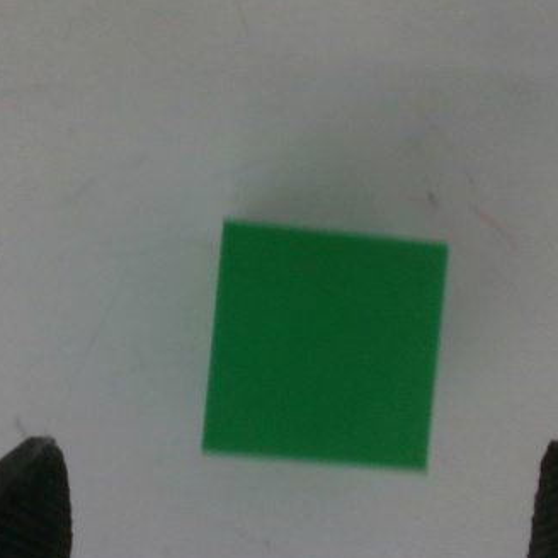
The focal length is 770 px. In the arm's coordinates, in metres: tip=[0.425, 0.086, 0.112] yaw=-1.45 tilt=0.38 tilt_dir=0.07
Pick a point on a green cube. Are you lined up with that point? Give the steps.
Green cube: pixel (325, 344)
Going straight down, the gripper lands at: (288, 437)
Error right in the picture ≈ 0.007 m
Error up in the picture ≈ 0.020 m
Picture right, in the arm's axes = (cos(yaw), sin(yaw)) = (cos(-1.45), sin(-1.45)) = (0.121, -0.993)
Picture up, in the arm's axes = (-sin(yaw), cos(yaw)) = (0.993, 0.121)
Move = error right × picture right + error up × picture up = 0.007 × (0.121, -0.993) + 0.020 × (0.993, 0.121) = (0.021, -0.005) m
Goal = tip + move = (0.425, 0.086) + (0.021, -0.005) = (0.446, 0.081) m
Length of the move = √(0.021² + (-0.005)²) = 0.022 m
Lined up (within 0.02 m)? 0.022 ≥ 0.02, so no
